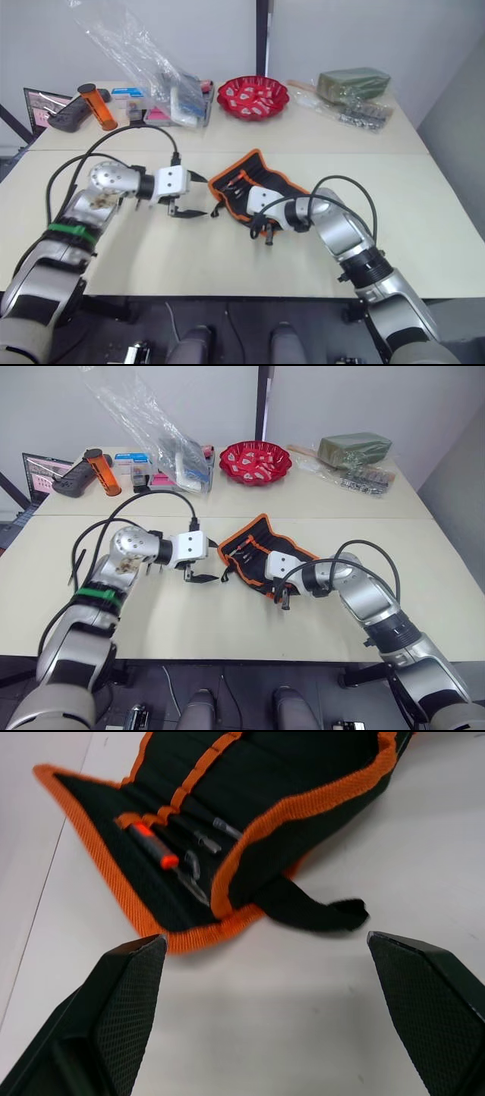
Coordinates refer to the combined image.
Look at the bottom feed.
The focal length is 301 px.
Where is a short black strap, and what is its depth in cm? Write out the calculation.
Location: (322, 911)
Edge pixels: (258, 893), (362, 923)
Span in the image = sqrt((362 - 258)^2 + (923 - 893)^2) = 108 px
Real span: about 4.9 cm
Depth = focal length * real span / span in the image = 301 * 4.9 / 108 = 13.7 cm
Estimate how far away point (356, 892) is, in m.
0.14
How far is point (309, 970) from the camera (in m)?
0.13
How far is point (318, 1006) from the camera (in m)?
0.12
